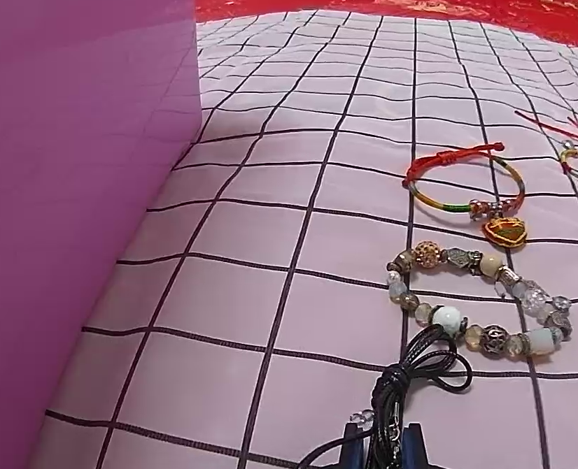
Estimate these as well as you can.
<question>Work out how far point (400, 453) is from the camera's viewpoint.
(A) 47 millimetres (B) 94 millimetres (C) 133 millimetres (D) 67 millimetres</question>
<answer>B</answer>
<question>Work out how far point (154, 422) is from the camera's viewpoint.
(A) 129 millimetres (B) 431 millimetres (C) 288 millimetres (D) 193 millimetres</question>
<answer>A</answer>
<question>Work out how far point (519, 333) is from the camera's viewpoint.
(A) 141 millimetres (B) 236 millimetres (C) 394 millimetres (D) 659 millimetres</question>
<answer>A</answer>
<question>Work out how far point (132, 210) is from the camera's viewpoint.
(A) 303 millimetres (B) 205 millimetres</question>
<answer>B</answer>
<question>Work out how far point (339, 167) is from the camera's viewpoint.
(A) 231 millimetres (B) 84 millimetres (C) 165 millimetres (D) 118 millimetres</question>
<answer>A</answer>
<question>Work out how far point (340, 196) is from the camera's viewpoint.
(A) 98 millimetres (B) 212 millimetres (C) 990 millimetres (D) 458 millimetres</question>
<answer>B</answer>
<question>Give me the range from the camera to point (527, 427).
(A) 58 millimetres (B) 16 millimetres (C) 111 millimetres (D) 30 millimetres</question>
<answer>C</answer>
<question>Based on this photo, what's the distance between point (339, 167) and point (340, 196)?
(A) 15 millimetres (B) 44 millimetres (C) 9 millimetres (D) 26 millimetres</question>
<answer>D</answer>
